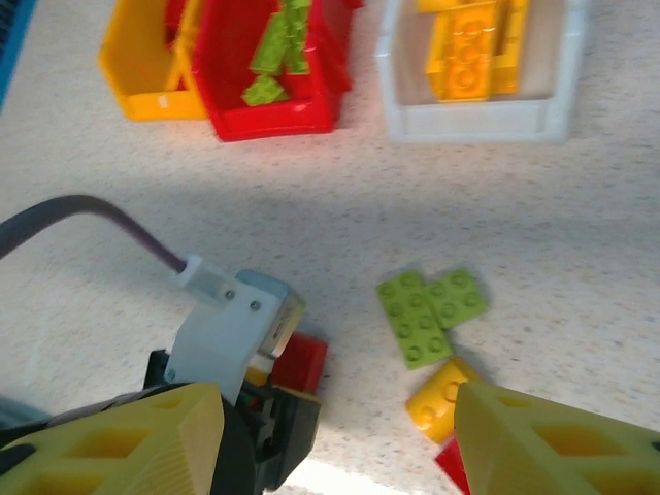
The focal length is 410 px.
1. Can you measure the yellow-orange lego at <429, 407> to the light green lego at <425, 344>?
4.0 centimetres
